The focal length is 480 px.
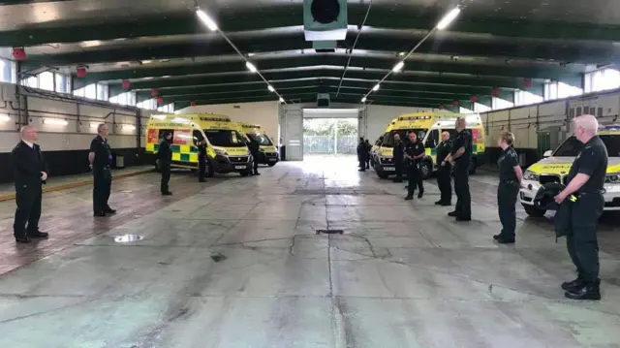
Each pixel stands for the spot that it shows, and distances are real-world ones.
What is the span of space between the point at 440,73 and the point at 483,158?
7013mm

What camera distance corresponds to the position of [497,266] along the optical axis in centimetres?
570

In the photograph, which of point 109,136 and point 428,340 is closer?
point 428,340

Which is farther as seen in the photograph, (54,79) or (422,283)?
(54,79)

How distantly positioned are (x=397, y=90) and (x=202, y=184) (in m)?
15.8

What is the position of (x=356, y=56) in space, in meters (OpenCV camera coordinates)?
(2.02, -5.04, 20.55)

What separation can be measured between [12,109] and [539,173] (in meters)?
14.7

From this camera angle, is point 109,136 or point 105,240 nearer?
point 105,240

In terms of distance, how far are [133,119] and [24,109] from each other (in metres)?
9.15

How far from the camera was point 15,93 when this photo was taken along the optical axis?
584 inches

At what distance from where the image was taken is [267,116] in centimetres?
3412

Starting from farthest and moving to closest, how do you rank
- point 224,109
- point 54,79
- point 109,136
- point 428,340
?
1. point 224,109
2. point 109,136
3. point 54,79
4. point 428,340

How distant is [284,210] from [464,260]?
4.86 metres

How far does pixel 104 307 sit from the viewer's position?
4.25 meters

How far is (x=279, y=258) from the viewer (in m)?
6.06

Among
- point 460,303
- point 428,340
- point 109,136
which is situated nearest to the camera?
point 428,340

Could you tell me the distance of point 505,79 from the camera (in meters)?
21.8

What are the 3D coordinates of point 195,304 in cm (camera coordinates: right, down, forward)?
(-104, 119, 434)

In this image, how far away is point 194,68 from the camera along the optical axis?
67.0ft

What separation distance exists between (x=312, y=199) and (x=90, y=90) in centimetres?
1364

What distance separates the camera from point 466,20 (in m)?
13.0

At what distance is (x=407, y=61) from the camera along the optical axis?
20.5 m

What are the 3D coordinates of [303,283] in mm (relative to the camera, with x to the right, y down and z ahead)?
(-66, 1142, 4984)
